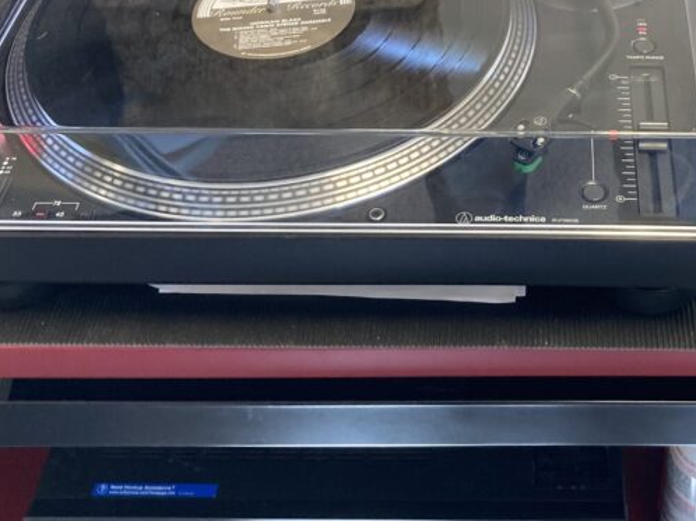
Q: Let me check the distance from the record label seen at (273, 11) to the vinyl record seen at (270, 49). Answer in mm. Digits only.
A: 36
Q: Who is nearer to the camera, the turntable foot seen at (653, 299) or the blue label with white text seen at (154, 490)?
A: turntable foot
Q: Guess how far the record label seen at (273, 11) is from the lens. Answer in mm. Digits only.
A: 993
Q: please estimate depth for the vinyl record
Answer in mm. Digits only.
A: 966
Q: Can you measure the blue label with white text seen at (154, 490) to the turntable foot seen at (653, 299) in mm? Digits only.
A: 436
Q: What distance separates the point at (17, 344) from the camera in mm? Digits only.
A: 920
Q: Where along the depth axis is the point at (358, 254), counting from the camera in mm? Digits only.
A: 905
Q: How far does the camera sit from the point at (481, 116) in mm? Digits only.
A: 925
